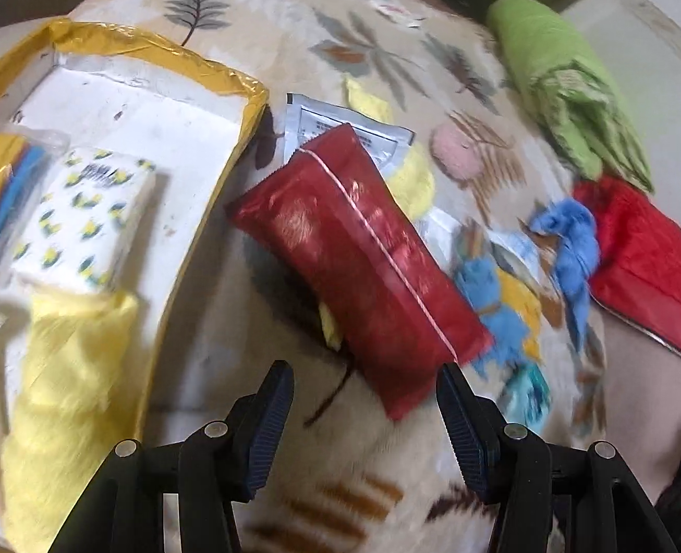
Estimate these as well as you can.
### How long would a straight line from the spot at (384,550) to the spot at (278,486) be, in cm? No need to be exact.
9 cm

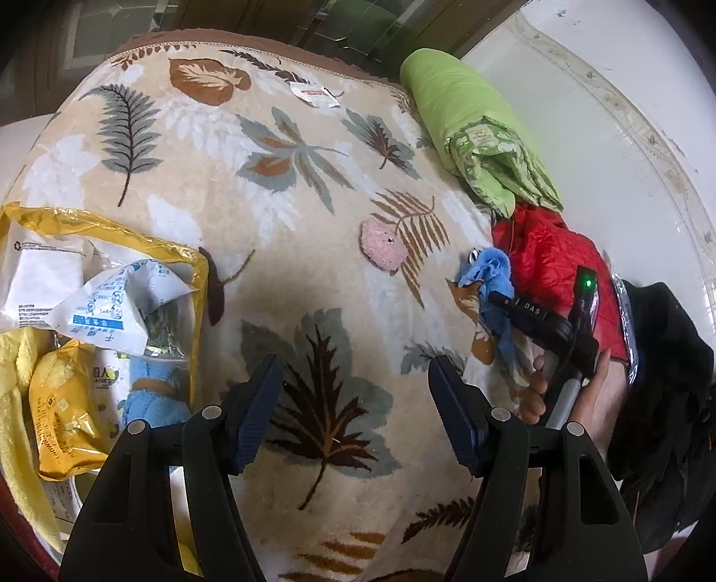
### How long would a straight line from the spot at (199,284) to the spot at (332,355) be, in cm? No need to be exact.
12 cm

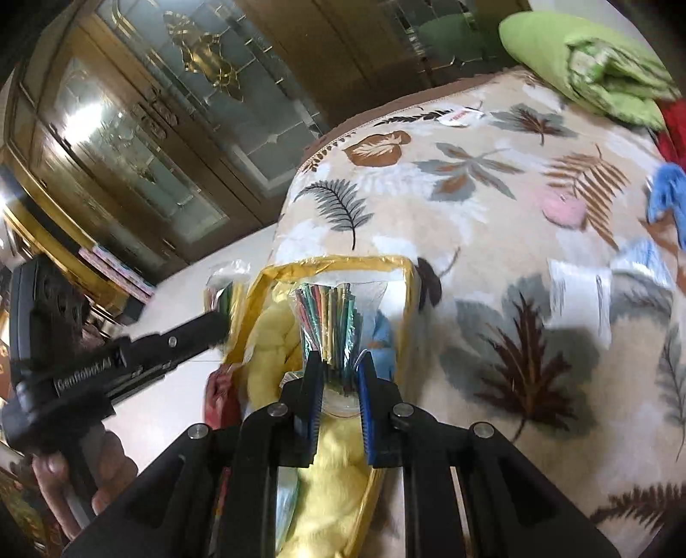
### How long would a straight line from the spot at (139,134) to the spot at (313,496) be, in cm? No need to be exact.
161 cm

